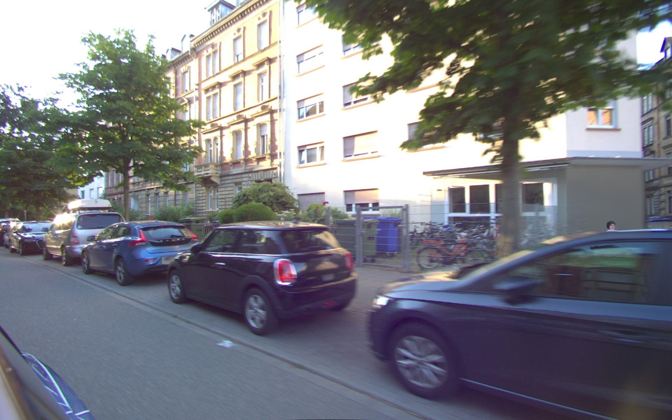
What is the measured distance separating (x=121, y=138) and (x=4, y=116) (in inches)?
151

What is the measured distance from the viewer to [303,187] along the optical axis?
2119 centimetres

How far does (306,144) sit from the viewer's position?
21.1 meters

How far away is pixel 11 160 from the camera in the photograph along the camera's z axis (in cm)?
2293

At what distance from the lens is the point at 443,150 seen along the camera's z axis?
1539 cm

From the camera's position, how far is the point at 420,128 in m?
5.70

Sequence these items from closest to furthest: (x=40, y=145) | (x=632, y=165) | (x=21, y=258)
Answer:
(x=632, y=165)
(x=21, y=258)
(x=40, y=145)

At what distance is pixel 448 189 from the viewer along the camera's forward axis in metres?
15.2

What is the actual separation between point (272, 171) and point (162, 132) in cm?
1056

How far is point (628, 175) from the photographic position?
1257 centimetres

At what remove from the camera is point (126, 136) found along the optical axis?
12935 millimetres

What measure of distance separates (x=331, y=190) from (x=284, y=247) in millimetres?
15175

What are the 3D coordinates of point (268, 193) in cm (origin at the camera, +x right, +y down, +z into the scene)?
(-340, -82, 1906)

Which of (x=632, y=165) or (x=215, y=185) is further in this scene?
(x=215, y=185)

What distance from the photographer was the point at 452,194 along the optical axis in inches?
612

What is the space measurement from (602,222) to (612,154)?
12931 mm

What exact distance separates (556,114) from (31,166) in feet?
96.3

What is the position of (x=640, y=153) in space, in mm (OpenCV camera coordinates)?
(11126, -1916, 12533)

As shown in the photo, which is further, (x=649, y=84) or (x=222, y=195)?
(x=222, y=195)

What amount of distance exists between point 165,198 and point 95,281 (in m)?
27.4

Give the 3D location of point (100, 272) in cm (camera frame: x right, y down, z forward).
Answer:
(-566, 152, 860)

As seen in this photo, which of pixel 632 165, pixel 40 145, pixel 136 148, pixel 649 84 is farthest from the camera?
pixel 40 145

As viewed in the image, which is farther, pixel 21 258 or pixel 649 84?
pixel 21 258
